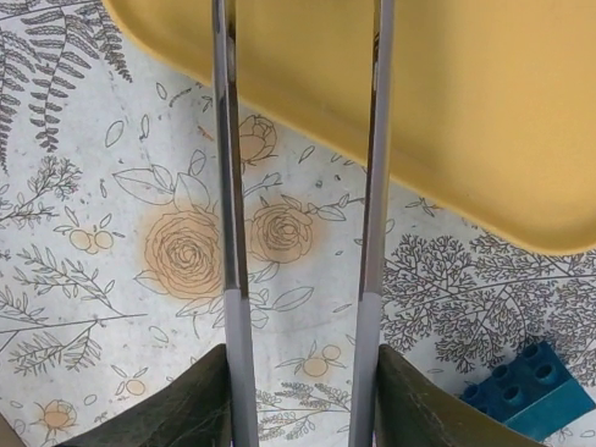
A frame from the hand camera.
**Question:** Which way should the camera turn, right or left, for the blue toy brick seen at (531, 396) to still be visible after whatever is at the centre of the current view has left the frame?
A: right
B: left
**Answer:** A

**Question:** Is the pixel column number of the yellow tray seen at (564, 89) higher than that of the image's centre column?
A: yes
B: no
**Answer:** A

